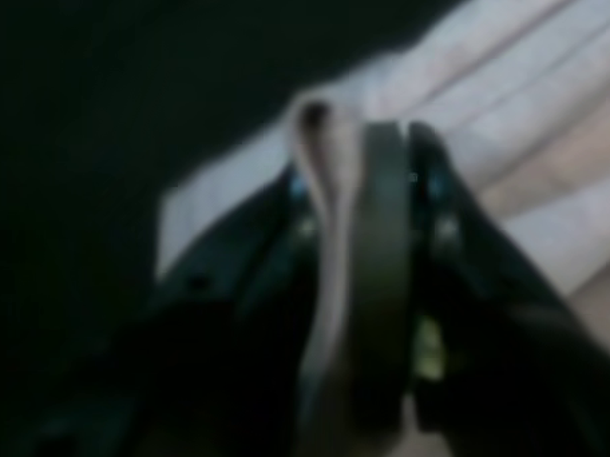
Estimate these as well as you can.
I'd like to know which is nearer the camera: the spot at pixel (38, 23) or the spot at pixel (352, 376).
the spot at pixel (352, 376)

Is the spot at pixel (173, 4) or is the spot at pixel (569, 110) the farther one from the camera?
the spot at pixel (173, 4)

does the spot at pixel (498, 138) sit further than 400 mm away from the lens
Yes or no?
no

camera to the spot at pixel (225, 80) distance pls
Use millimeters.
188 mm

How far is it from the spot at pixel (569, 110) over to the spot at pixel (225, 80)? Use millimeters.
85 mm

I'd like the distance from the camera to the spot at pixel (15, 243). Use millimeters.
206 mm

